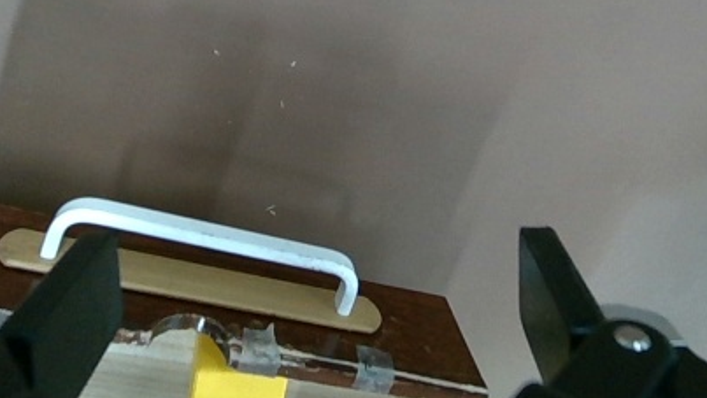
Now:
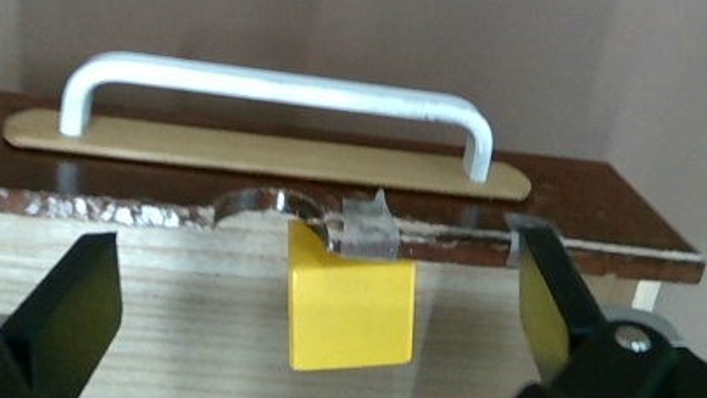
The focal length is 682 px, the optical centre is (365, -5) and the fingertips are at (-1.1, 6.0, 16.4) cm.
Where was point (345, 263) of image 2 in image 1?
[238, 372]
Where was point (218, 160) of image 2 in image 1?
[158, 287]
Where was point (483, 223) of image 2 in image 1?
[340, 353]
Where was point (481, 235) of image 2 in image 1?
[337, 363]
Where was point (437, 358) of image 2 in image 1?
out of view
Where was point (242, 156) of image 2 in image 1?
[176, 285]
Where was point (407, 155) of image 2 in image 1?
[296, 287]
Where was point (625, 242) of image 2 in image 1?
[436, 375]
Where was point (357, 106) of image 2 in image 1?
[263, 256]
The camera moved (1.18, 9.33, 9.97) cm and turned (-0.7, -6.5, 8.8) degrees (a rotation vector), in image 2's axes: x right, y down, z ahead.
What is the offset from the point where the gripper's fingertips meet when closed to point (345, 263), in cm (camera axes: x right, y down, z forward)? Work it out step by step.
Same point in image 1: (238, 372)
Lens distortion: small
Corrected for the turn = (238, 372) rotated by (0.7, 6.5, -8.8) degrees = (374, 366)
Parallax in y = 366 - 263 = 103 px
Pixels from centre = 366 - (-5) = 371 px
Depth = (focal length · move down - pixels from centre · move ahead) / parallax = (682 · 9.33 - 371 · 9.97) / 103 = (6363.06 - 3698.87) / 103 = 2664.19 / 103 = 25.9 cm
Right of the camera = (x - centre x) · depth / focal length = (345 - 365) · 25.9 / 682 = -0.8 cm
Down from the camera = (y - centre y) · depth / focal length = (263 - (-5)) · 25.9 / 682 = 10.2 cm
From the fingertips = (right, down, depth) - fingertips = (-0.8, 10.2, 25.9) - (-1.1, 6.0, 16.4) = (0.3, 4.2, 9.5) cm
Between the fingers? no
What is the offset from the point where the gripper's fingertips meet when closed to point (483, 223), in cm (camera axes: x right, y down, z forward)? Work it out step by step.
Same point in image 1: (340, 353)
Lens distortion: small
Corrected for the turn = (340, 353) rotated by (0.7, 6.5, -8.8) degrees = (472, 339)
Parallax in y = 339 - 223 = 116 px
Pixels from centre = 339 - (-5) = 344 px
Depth = (focal length · move down - pixels from centre · move ahead) / parallax = (682 · 9.33 - 344 · 9.97) / 116 = (6363.06 - 3429.68) / 116 = 2933.38 / 116 = 25.3 cm
Right of the camera = (x - centre x) · depth / focal length = (483 - 365) · 25.3 / 682 = 4.4 cm
Down from the camera = (y - centre y) · depth / focal length = (223 - (-5)) · 25.3 / 682 = 8.5 cm
From the fingertips = (right, down, depth) - fingertips = (4.4, 8.5, 25.3) - (-1.1, 6.0, 16.4) = (5.5, 2.5, 8.9) cm
Between the fingers? no
